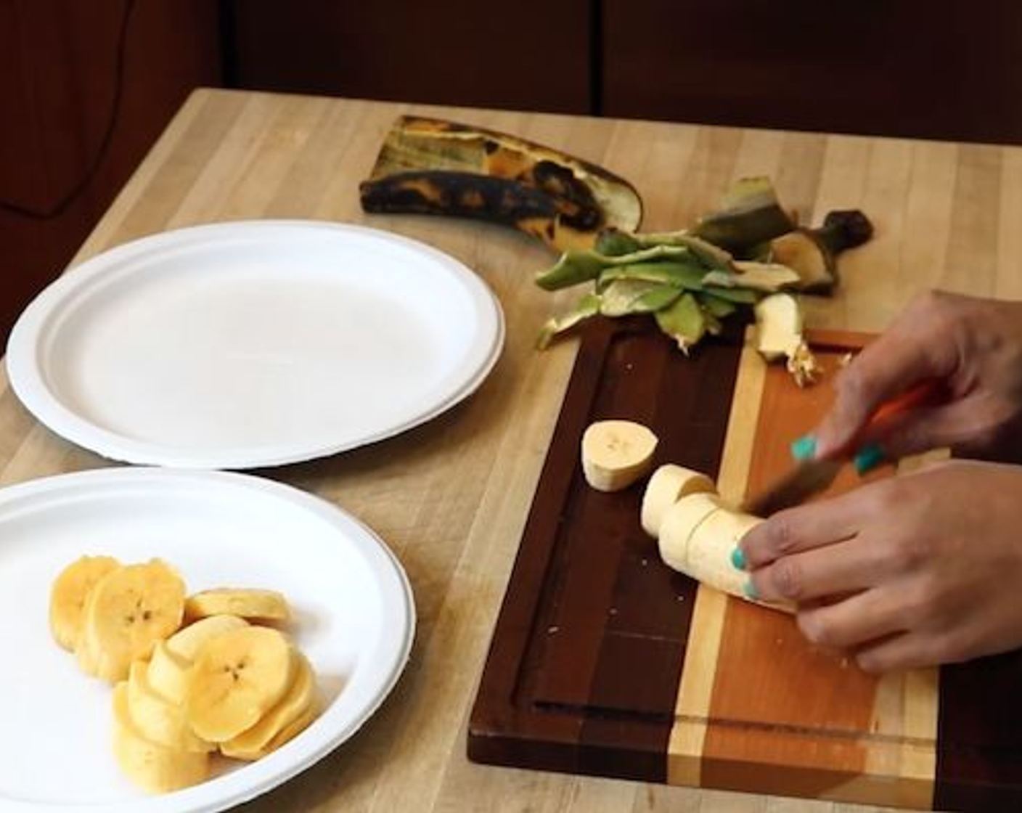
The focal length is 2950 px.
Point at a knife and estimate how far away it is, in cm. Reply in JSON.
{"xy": [830, 465], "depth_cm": 130.4}
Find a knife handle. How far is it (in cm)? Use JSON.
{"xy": [909, 402], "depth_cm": 132.6}
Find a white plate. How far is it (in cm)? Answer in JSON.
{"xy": [252, 344], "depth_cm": 145.1}
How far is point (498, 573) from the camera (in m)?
1.300
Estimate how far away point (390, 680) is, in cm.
121.3
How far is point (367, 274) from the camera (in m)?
1.511
